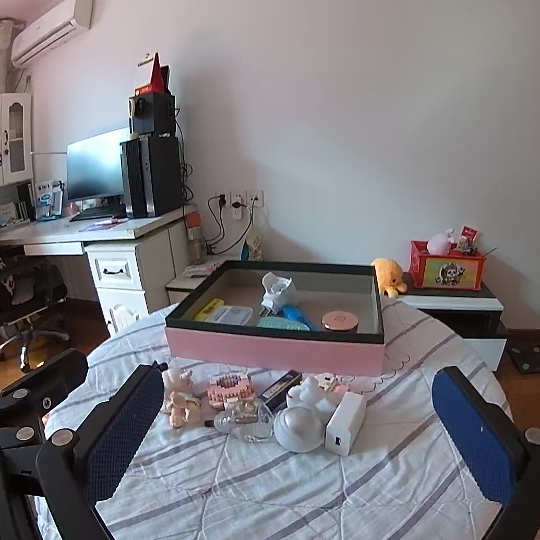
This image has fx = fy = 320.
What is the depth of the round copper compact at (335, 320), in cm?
38.9
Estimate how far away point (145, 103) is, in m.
1.171
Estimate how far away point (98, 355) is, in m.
0.394
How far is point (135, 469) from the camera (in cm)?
22.8
